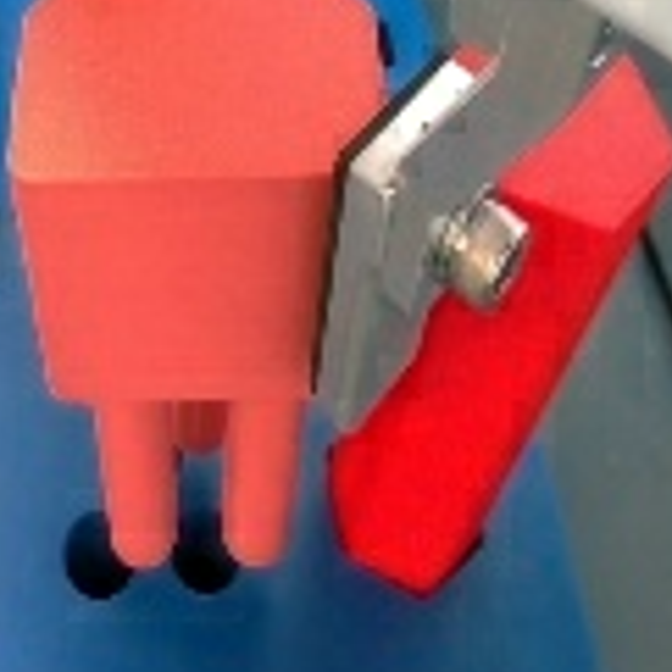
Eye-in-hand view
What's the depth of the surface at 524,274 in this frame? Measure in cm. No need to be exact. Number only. 16
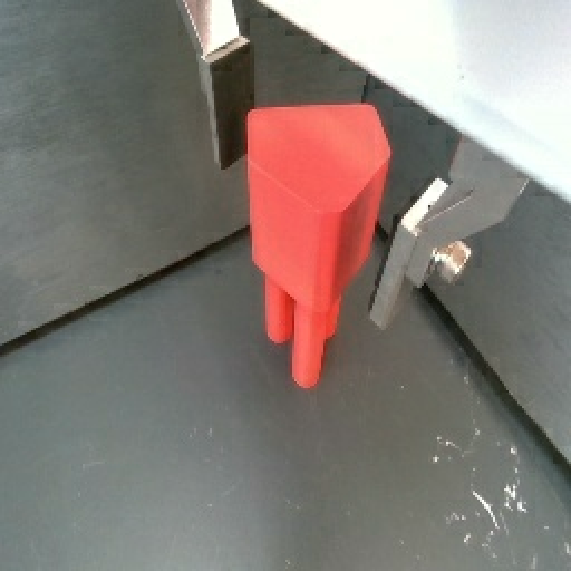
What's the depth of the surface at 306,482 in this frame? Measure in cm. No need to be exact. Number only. 17
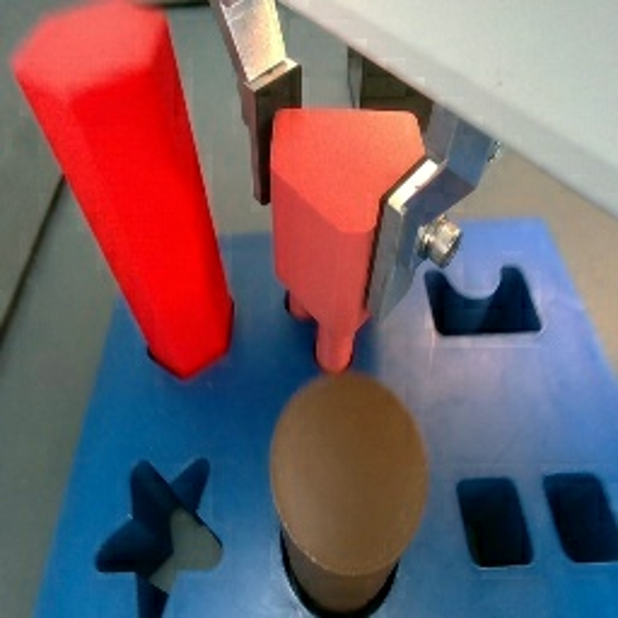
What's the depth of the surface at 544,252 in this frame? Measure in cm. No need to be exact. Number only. 20
